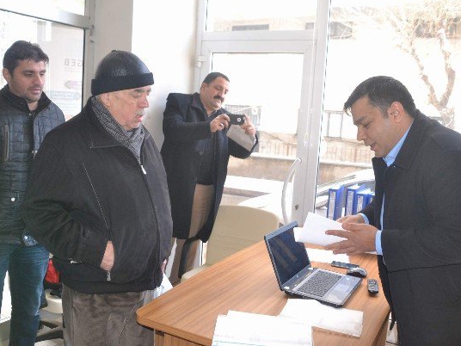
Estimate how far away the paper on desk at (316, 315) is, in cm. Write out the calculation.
Edge pixels: (283, 307), (362, 326)
Real size ≈ 31.3 cm
Size in the image = √((362 - 283)² + (326 - 307)²) = 81 px
Focal length ≈ 460 px
Depth = focal length · real size / size in the image = 460 · 31.3 / 81 = 177.8 cm
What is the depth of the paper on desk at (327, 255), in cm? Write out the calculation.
Edge pixels: (307, 253), (349, 258)
Real size ≈ 23.8 cm
Size in the image = √((349 - 307)² + (258 - 253)²) = 42 px
Depth = focal length · real size / size in the image = 460 · 23.8 / 42 = 260.7 cm
